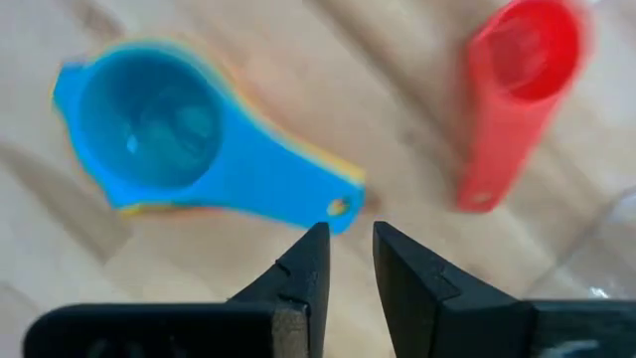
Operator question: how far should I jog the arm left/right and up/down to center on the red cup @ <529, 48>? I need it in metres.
right 0.113 meters, up 0.063 meters

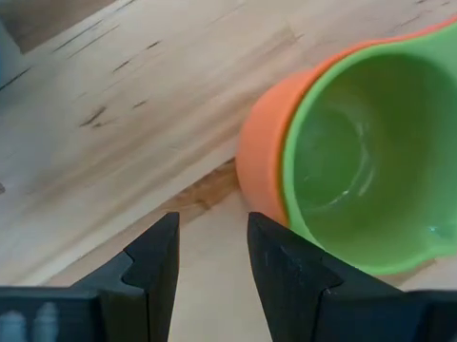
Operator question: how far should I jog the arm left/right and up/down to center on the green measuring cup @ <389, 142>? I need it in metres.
right 0.082 meters, up 0.021 meters

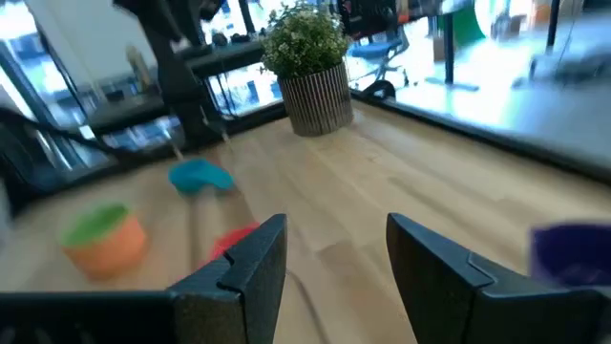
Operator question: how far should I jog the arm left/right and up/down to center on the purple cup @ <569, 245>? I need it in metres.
right 0.177 meters, down 0.071 meters

